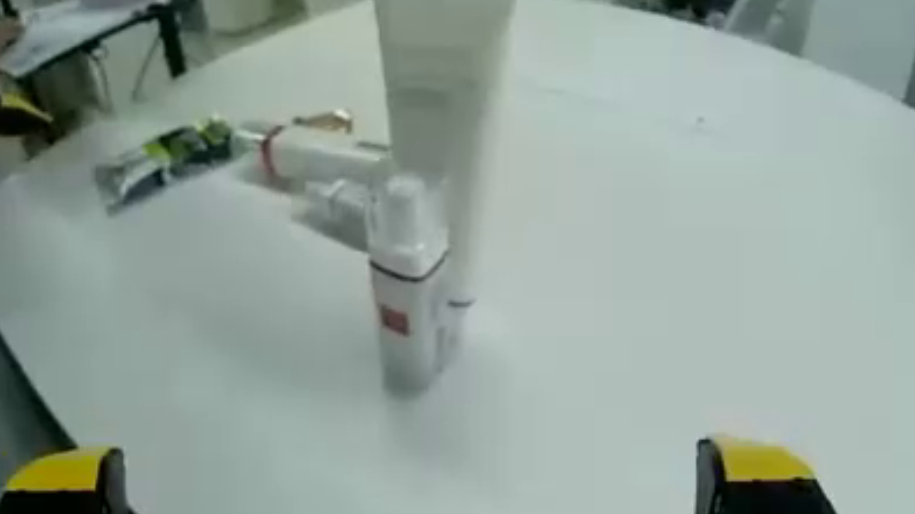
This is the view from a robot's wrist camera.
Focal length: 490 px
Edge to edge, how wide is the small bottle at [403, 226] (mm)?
My estimate is 30 mm.
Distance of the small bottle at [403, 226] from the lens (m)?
Depth: 0.191 m.
